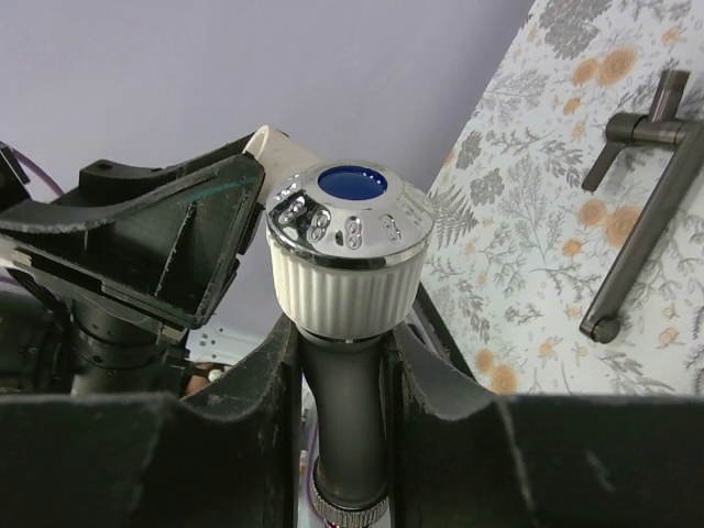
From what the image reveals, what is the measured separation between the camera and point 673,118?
354 mm

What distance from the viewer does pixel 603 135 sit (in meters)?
0.436

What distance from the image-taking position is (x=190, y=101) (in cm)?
63.6

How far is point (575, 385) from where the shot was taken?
0.394 meters

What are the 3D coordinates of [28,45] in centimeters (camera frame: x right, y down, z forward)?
(-42.6, -29.0, 56.4)

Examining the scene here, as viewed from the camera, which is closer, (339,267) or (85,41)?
(339,267)

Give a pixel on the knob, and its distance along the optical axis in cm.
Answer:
(350, 237), 8.5 cm

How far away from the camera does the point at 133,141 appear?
0.649 m

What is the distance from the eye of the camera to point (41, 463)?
0.031 metres

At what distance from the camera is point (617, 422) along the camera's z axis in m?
0.033

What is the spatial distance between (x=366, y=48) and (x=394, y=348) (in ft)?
2.114

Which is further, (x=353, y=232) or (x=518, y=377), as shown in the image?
(x=518, y=377)

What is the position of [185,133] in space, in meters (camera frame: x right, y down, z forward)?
(-0.253, -0.202, 0.658)

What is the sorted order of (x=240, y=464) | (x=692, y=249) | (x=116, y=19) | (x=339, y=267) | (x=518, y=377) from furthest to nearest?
1. (x=116, y=19)
2. (x=518, y=377)
3. (x=692, y=249)
4. (x=339, y=267)
5. (x=240, y=464)

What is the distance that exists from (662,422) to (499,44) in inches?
30.50

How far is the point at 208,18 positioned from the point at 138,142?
21.0cm

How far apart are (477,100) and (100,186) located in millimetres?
642

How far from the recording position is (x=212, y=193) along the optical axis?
0.608 feet
